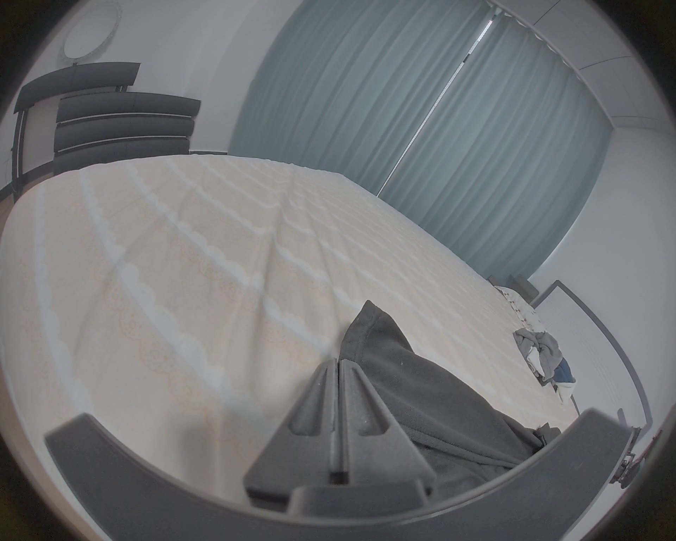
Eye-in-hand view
**Question:** Depth to the spot at (333,149), please. Report lengths in cm. No need to be exact.
**Answer:** 135cm

**Question:** depth of the spot at (447,284)
Report lengths in cm. No need to be exact.
**Answer:** 47cm

**Question:** Depth comparison between the spot at (263,162) and the spot at (383,151): which is farther?
**Answer:** the spot at (383,151)

**Question:** Please tell me the depth of the spot at (350,106) as seen from the camera. Report lengths in cm. No need to be exact.
**Answer:** 115cm

**Question:** Need the closer of the spot at (320,125) and the spot at (292,358) to the camera.
**Answer:** the spot at (292,358)

**Question:** Q: distance between the spot at (263,162) and the spot at (333,149)? Report lengths in cm. No need to be exact.
**Answer:** 111cm

